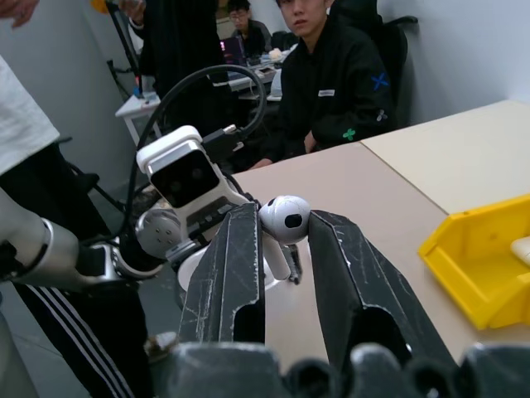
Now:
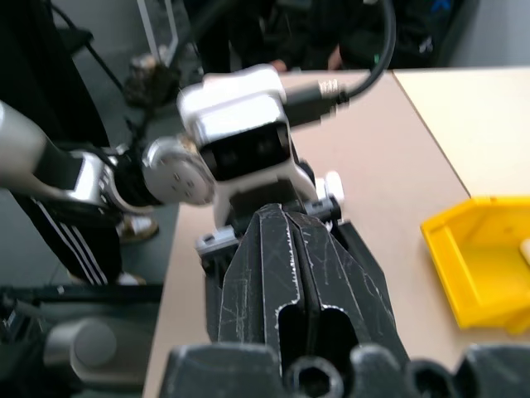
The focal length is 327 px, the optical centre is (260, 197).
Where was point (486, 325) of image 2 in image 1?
[504, 323]
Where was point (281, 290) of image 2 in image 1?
on the gripper
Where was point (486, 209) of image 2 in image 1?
[463, 221]
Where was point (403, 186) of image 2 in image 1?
[395, 226]
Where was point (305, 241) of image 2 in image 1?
on the gripper
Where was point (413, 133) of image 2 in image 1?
[391, 183]
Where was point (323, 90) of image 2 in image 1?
moved
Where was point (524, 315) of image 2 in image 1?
[528, 301]
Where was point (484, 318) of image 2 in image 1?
[495, 313]
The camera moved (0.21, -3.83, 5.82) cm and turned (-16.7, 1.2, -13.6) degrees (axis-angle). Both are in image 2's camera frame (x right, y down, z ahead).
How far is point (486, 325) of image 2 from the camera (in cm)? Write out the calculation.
In image 1: (504, 323)
Lens distortion: small
With the camera's turn undone = (504, 323) rotated by (16.7, -1.2, 13.6) degrees = (452, 268)
Parallax in y = 268 - 325 = -57 px
Pixels from centre = 268 - 197 = 71 px
Depth = (focal length * move down - pixels from centre * move ahead) / parallax = (327 * (-3.83) - 71 * 5.82) / (-57) = (-1252.41 - 413.22) / (-57) = -1665.63 / (-57) = 29.2 cm
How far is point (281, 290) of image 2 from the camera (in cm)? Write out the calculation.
In image 1: it moves with the camera, so can't triangulate
Depth ≈ 6.0 cm
